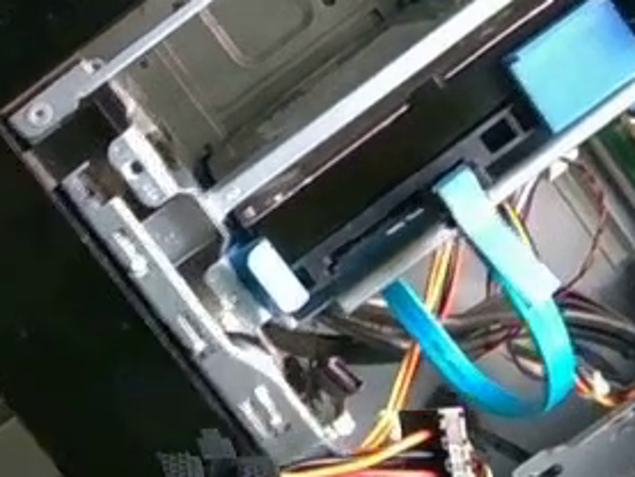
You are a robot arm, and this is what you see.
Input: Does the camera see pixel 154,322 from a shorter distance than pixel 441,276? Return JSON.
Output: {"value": true}
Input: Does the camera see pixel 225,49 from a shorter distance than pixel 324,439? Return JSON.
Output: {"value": false}
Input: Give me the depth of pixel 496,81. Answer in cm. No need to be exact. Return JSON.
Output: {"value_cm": 21}
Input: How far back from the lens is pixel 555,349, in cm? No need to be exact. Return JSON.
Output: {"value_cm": 21}
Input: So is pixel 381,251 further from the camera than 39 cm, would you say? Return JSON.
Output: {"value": false}
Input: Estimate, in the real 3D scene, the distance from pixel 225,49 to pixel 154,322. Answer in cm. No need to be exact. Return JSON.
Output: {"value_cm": 18}
